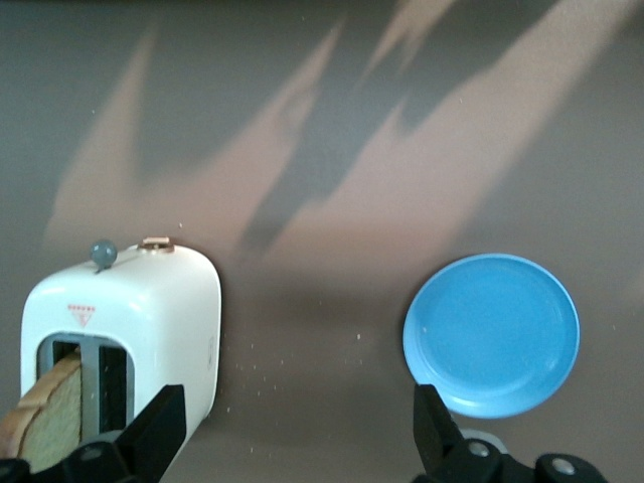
In the comparison between the blue plate at (490, 334) and the bread slice at (41, 430), the closer to the camera is the bread slice.
In reality, the blue plate at (490, 334) is 8 inches wide.
